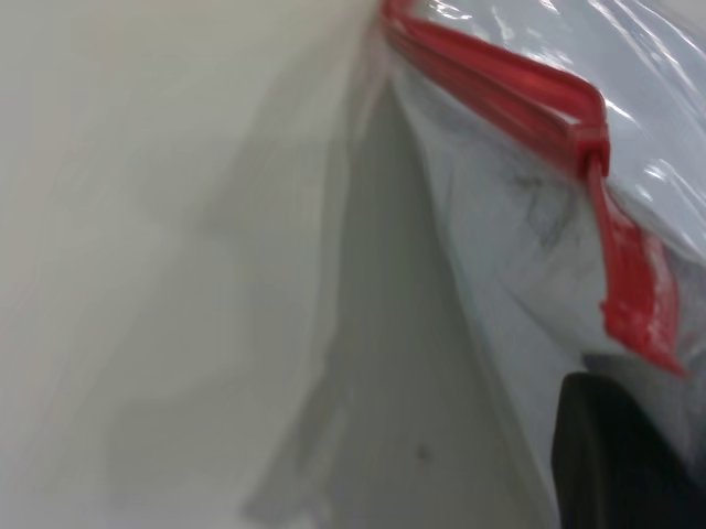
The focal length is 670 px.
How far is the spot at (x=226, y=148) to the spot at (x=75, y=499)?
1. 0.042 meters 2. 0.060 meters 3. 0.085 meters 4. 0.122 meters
4

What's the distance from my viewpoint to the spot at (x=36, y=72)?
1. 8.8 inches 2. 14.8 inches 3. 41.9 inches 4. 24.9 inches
1

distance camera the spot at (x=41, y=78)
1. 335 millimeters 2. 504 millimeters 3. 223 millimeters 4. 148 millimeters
3

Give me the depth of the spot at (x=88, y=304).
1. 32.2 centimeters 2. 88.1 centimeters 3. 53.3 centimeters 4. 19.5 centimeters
4

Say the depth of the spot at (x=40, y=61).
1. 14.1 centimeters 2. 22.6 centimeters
2

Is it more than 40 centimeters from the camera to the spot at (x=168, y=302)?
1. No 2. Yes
1

